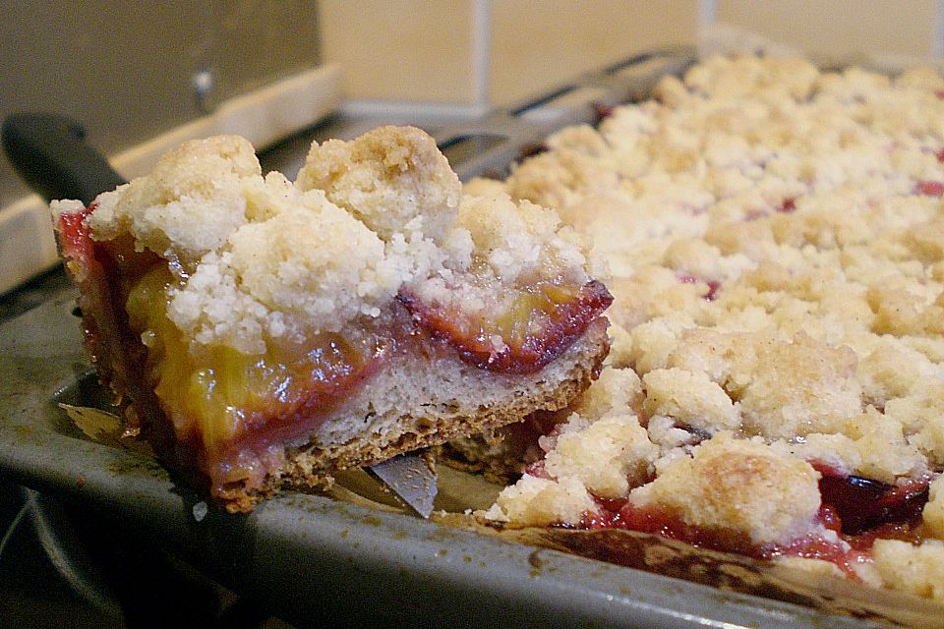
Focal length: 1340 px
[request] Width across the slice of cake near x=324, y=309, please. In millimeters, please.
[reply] Around 58 millimeters across.
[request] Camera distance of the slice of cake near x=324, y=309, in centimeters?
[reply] It's about 21.8 centimeters away.
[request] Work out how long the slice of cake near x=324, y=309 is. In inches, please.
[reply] It's 3.5 inches long.
